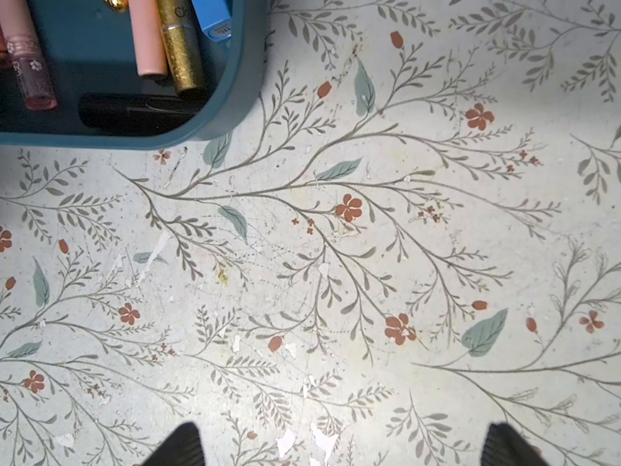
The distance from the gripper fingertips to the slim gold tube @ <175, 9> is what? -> 23.1 centimeters
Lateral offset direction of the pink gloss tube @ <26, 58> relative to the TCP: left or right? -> left
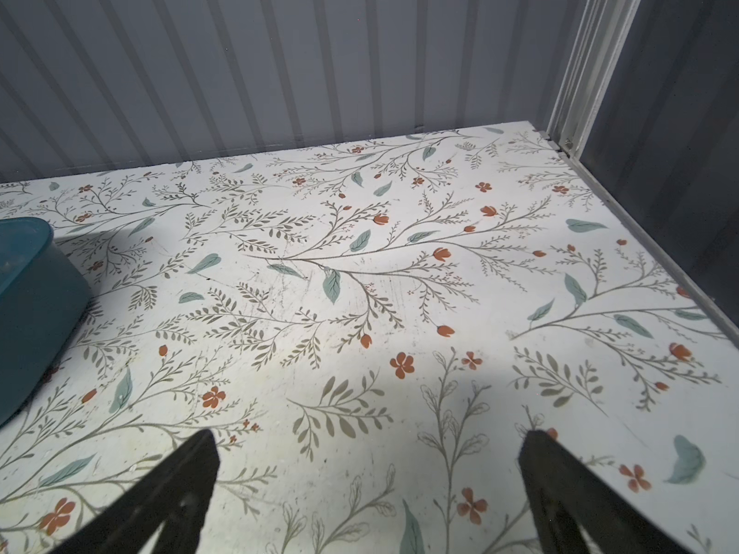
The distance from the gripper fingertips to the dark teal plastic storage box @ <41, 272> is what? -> 27.7 centimeters
